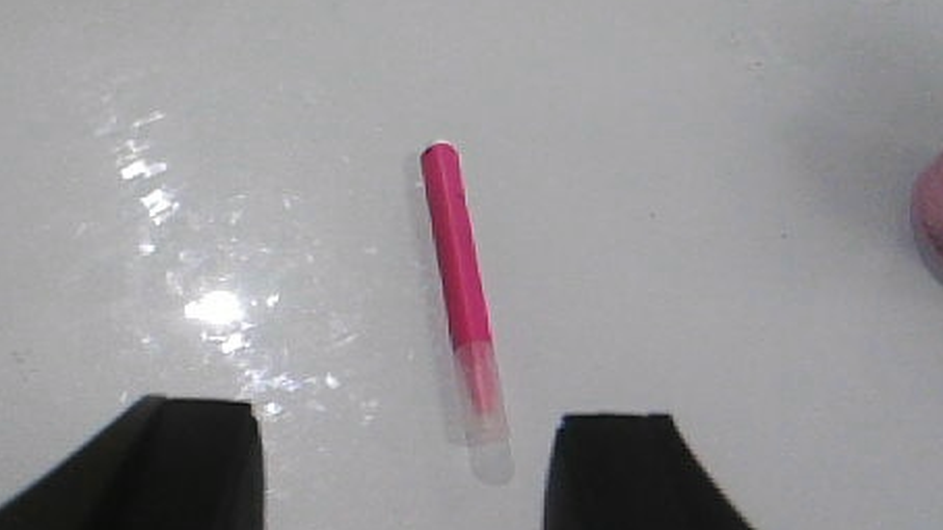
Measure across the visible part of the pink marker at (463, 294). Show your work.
Physical size ≈ 12.5 cm
Opposite edges: (438, 144), (489, 444)
Size in pixels = √((489 − 438)² + (444 − 144)²) = 304 px
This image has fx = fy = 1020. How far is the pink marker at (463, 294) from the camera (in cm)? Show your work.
Depth = focal length × physical size / size in pixels = 1020 × 12.5 / 304 = 41.9 cm
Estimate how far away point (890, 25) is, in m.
0.494
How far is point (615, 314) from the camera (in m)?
0.400
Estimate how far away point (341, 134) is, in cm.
44.3
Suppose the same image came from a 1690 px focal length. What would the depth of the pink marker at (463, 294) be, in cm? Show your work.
Depth = focal length × physical size / size in pixels = 1690 × 12.5 / 304 = 69.5 cm
